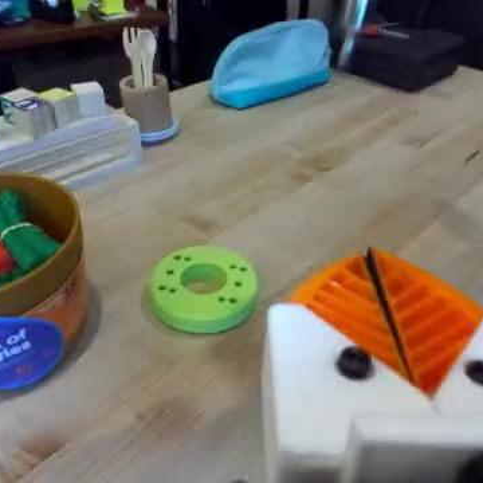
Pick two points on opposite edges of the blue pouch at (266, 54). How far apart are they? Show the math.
Actual size ≈ 9.7 cm
Opposite edges: (260, 30), (279, 97)
Apparent size = √((279 - 260)² + (97 - 30)²) = 70 px
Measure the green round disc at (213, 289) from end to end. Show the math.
Actual size ≈ 8.5 cm
Opposite edges: (149, 289), (256, 289)
Apparent size = 256 - 149 = 107 px
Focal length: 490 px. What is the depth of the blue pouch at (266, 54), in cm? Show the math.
Distance from the camera = focal length · actual size / apparent size = 490 · 9.7 / 70 = 67.9 cm
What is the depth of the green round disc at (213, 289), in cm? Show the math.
Distance from the camera = focal length · actual size / apparent size = 490 · 8.5 / 107 = 38.9 cm
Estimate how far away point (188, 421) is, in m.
0.32
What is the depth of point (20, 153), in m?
0.50
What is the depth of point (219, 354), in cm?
36.0
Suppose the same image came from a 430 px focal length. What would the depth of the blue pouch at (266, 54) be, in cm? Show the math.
Distance from the camera = focal length · actual size / apparent size = 430 · 9.7 / 70 = 59.6 cm
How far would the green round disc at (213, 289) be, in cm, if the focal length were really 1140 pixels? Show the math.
Distance from the camera = focal length · actual size / apparent size = 1140 · 8.5 / 107 = 90.6 cm
